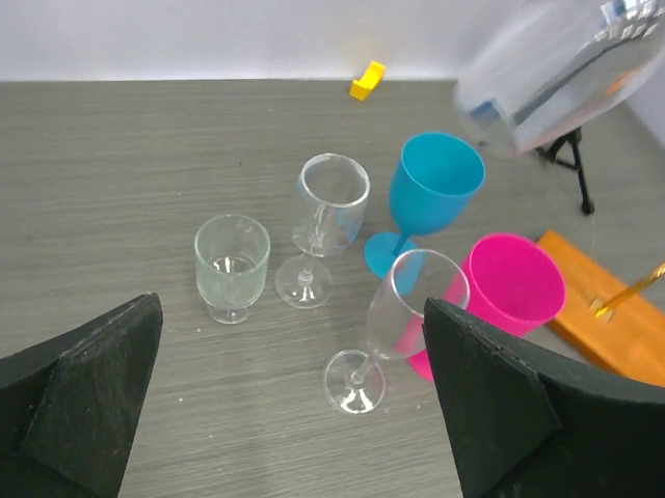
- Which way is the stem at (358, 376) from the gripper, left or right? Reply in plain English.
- I'm going with right.
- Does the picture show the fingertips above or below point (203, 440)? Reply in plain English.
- The fingertips appear above point (203, 440) in the picture.
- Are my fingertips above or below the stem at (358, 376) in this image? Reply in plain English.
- In the image, the fingertips are above the stem at (358, 376).
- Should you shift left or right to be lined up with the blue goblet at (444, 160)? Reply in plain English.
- For the blue goblet, it's right.
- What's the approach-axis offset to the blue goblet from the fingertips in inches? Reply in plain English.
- Estimated 11.2 in.
